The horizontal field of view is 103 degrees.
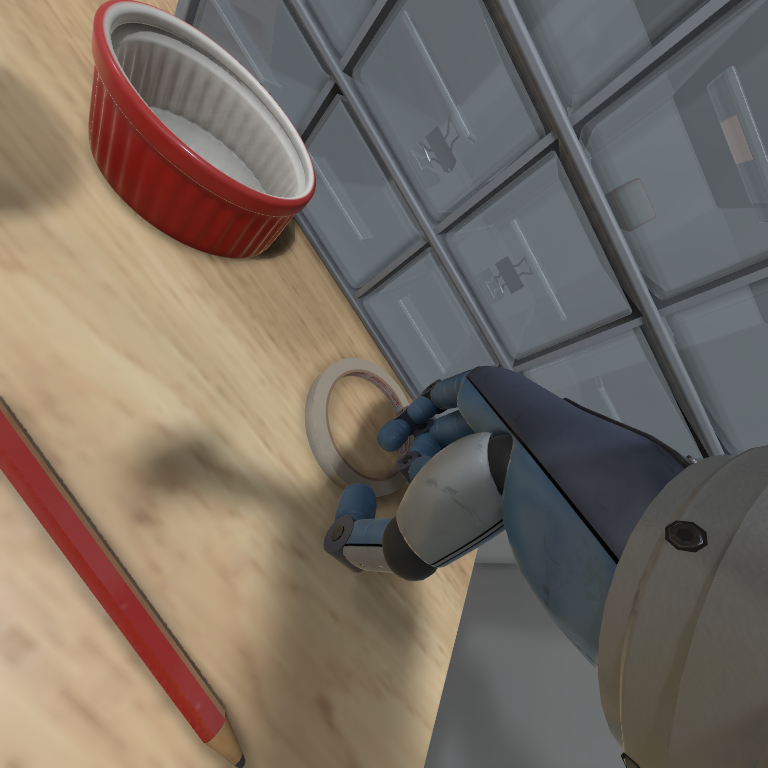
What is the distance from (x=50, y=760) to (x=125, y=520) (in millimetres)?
54

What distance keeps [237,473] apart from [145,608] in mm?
49

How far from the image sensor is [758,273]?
127 millimetres

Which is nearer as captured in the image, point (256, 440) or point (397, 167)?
point (256, 440)

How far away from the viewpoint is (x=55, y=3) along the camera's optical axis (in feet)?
0.474

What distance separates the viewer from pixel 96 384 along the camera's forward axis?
0.348ft

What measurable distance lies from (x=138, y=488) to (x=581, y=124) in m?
0.237

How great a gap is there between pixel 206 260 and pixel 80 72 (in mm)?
98

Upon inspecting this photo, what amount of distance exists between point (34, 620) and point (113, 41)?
0.639 ft

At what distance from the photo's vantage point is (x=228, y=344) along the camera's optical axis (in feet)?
0.479

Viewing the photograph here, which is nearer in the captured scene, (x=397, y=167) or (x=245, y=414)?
(x=245, y=414)

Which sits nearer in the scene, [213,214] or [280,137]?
[213,214]

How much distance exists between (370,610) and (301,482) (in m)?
0.072

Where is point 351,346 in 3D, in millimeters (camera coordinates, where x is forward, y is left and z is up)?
(210, 22, 26)

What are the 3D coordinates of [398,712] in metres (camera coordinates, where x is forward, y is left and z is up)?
(0.142, -0.007, -0.153)

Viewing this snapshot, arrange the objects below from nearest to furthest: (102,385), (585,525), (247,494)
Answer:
(585,525)
(102,385)
(247,494)

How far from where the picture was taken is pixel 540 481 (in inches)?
2.41

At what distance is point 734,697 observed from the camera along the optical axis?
0.028 meters

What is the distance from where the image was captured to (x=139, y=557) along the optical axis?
0.098m

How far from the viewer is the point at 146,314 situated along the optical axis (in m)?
0.125

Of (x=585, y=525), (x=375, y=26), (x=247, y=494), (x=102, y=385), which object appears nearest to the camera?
(x=585, y=525)

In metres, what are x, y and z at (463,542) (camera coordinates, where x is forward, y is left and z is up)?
(0.078, -0.020, -0.040)

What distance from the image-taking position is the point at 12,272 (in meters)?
0.101
